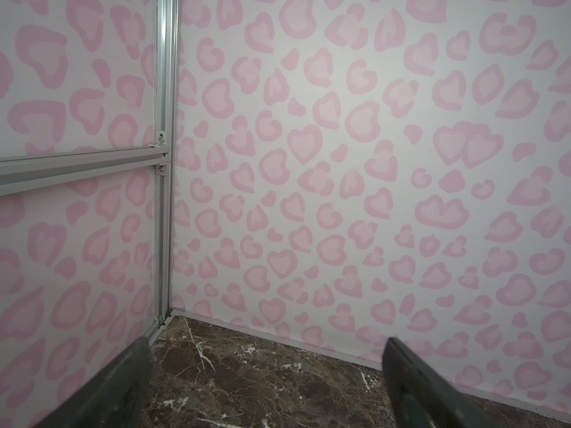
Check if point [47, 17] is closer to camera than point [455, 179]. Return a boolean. True
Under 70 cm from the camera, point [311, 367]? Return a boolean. True
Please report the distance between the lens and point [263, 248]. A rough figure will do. 58 cm.
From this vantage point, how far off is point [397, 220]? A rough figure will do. 54 cm.
